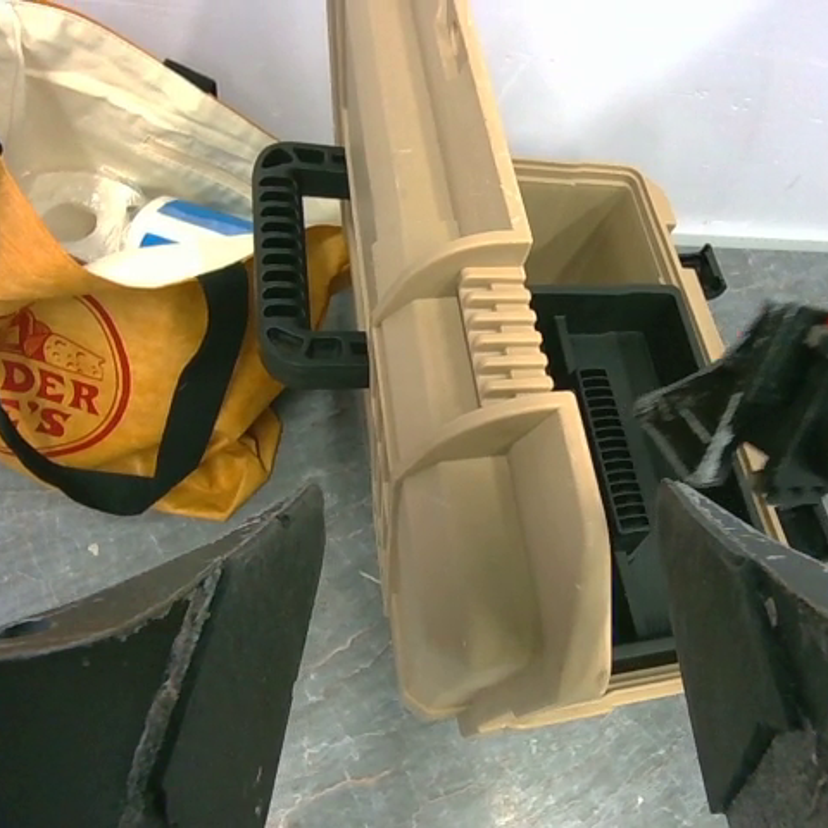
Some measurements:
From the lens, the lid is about 0.17 m away.
